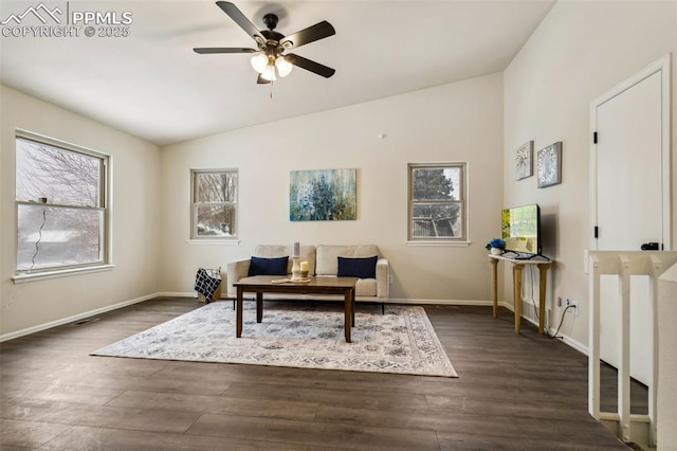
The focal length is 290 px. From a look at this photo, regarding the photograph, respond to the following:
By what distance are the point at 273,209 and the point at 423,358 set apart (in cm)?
321

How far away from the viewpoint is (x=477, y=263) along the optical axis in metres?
4.27

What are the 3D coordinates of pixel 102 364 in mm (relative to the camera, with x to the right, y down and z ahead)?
(-1939, 1141, 2363)

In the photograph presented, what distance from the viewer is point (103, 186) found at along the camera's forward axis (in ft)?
13.4

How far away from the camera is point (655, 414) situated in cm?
158

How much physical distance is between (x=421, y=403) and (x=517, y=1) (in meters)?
3.71

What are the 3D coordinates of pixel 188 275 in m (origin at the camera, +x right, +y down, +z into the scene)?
(-2.52, 0.84, 4.84)

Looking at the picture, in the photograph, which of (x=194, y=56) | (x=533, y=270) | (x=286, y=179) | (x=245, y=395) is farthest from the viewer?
(x=286, y=179)

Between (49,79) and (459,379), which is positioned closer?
(459,379)

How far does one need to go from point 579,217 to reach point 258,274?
3.81 metres

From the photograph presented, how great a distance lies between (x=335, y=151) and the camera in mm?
4586

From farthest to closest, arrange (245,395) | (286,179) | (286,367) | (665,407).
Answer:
(286,179) > (286,367) > (245,395) > (665,407)

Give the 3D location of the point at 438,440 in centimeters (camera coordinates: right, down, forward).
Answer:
(53, 113, 151)

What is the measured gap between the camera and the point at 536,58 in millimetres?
3391

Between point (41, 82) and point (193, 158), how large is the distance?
6.91 ft

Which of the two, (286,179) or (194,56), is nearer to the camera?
(194,56)

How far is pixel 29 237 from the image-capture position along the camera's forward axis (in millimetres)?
3164

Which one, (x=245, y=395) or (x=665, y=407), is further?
(x=245, y=395)

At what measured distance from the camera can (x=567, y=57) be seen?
2.86 metres

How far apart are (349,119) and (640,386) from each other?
4.26 meters

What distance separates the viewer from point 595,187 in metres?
2.49

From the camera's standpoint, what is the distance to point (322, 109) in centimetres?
455

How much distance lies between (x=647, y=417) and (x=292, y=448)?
195cm
